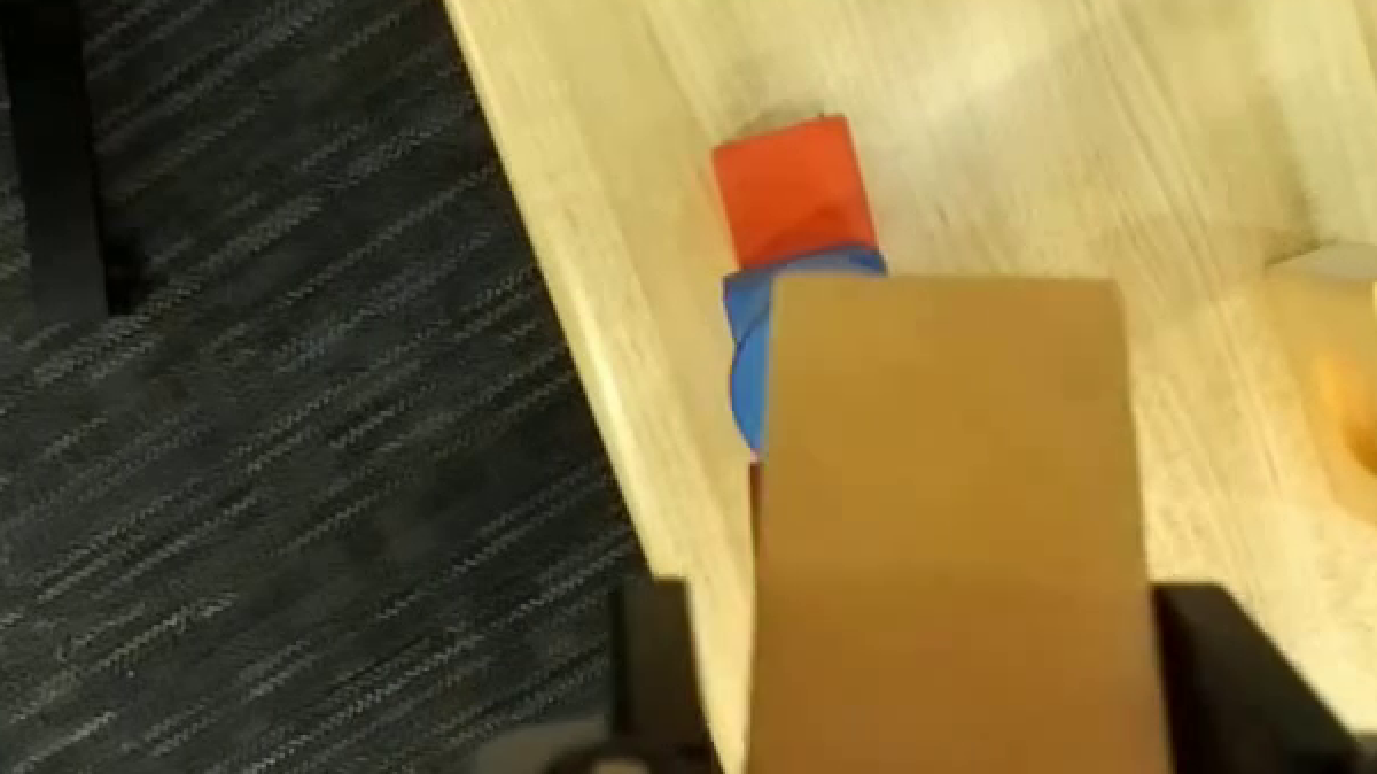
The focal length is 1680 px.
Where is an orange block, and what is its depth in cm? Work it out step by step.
Location: (790, 184)
Edge pixels: (726, 212), (862, 178)
Size in pixels = √((862 - 726)² + (212 - 178)²) = 140 px
Physical size ≈ 3.7 cm
Distance = focal length · physical size / size in pixels = 1680 · 3.7 / 140 = 44.4 cm
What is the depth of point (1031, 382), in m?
0.172
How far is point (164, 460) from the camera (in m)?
1.480
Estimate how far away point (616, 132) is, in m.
0.480
